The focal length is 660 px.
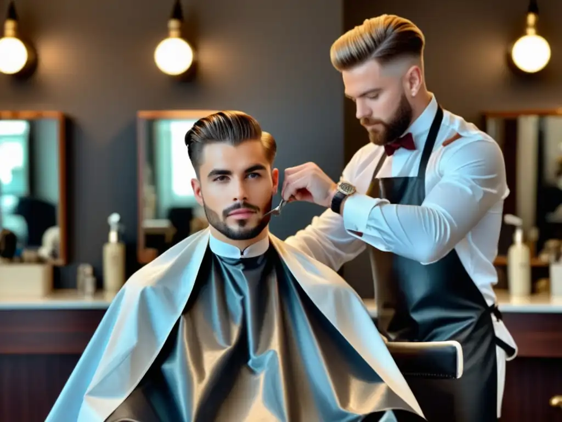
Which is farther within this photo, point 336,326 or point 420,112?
point 420,112

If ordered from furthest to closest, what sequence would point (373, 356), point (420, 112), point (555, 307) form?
1. point (555, 307)
2. point (420, 112)
3. point (373, 356)

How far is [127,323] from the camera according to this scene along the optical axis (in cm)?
148

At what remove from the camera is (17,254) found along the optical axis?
3.09 m

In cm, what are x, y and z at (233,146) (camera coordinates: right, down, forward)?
(-11, -15, 158)

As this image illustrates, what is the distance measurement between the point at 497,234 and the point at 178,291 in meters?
0.96

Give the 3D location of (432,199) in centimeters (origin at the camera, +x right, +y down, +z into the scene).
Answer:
(41, -3, 181)

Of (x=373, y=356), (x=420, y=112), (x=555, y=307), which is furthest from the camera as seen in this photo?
(x=555, y=307)

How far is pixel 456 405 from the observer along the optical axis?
5.91 ft

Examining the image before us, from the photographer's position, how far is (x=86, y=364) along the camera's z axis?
1.53m

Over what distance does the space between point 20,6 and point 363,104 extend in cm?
201

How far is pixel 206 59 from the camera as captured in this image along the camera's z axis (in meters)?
3.04

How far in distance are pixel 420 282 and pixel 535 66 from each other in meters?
1.65

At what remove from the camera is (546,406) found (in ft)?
9.53

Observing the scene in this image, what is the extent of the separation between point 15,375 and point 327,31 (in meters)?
2.08

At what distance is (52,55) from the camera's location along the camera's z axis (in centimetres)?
310

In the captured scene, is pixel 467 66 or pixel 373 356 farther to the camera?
pixel 467 66

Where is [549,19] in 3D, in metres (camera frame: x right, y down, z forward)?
(1.27, -0.91, 3.12)

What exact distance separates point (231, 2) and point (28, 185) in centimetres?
128

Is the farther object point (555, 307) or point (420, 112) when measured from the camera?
point (555, 307)

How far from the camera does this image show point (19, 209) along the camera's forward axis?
311 centimetres

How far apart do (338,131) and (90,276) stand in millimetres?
1315

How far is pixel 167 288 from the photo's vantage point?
5.04 feet
